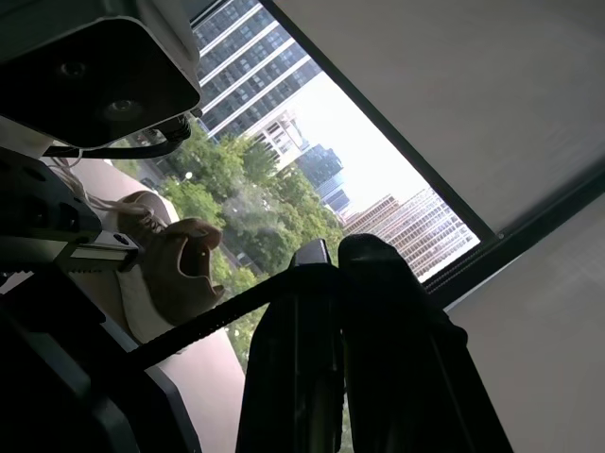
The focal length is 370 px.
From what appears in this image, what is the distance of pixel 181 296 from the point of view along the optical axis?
16.72 inches

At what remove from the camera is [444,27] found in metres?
0.73

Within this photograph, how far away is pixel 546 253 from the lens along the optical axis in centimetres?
59.9

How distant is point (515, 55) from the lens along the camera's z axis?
0.68m

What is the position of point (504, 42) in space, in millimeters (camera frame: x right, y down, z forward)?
(382, -345, 690)

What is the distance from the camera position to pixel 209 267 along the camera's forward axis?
47.9 centimetres

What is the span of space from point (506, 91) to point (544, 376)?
18.94 inches

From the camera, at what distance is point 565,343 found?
557 mm

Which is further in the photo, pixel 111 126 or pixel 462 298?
pixel 462 298

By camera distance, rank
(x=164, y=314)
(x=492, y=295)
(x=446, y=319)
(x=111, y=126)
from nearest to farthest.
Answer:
(x=446, y=319) < (x=111, y=126) < (x=164, y=314) < (x=492, y=295)

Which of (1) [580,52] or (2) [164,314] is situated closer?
(2) [164,314]

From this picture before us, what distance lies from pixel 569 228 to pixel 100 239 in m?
0.69

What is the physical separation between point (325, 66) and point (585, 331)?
2.155ft

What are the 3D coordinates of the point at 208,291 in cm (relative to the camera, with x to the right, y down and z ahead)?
(-10.2, 7.2, 43.4)

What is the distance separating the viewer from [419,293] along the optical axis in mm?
72

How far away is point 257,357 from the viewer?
6.5cm

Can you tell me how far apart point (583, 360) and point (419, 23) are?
0.66 m

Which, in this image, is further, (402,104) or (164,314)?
(402,104)

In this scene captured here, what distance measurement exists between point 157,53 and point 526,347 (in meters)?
0.65

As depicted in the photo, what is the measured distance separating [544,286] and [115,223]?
0.64 m

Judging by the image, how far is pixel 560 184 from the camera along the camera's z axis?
618 millimetres

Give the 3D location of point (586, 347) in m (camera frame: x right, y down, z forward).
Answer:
(0.423, 0.174, 0.548)

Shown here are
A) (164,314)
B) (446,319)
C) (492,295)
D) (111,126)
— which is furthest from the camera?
(492,295)
